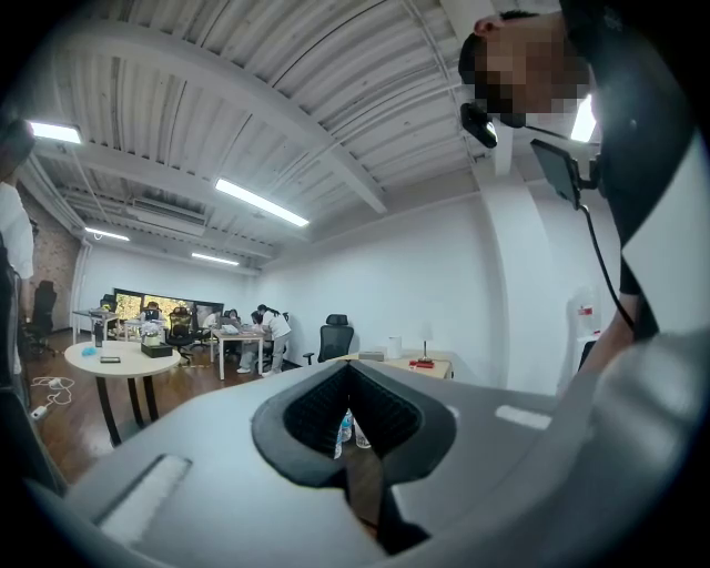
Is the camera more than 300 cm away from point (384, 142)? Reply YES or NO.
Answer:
NO
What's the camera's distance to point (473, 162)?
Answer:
It's 146 cm away.
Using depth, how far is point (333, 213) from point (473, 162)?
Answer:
It comes to 224 cm.
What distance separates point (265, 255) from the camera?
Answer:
It's about 396 cm away.
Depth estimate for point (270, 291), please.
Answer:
Point (270, 291) sits about 404 cm away.
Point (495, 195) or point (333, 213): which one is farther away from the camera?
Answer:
I think point (333, 213).
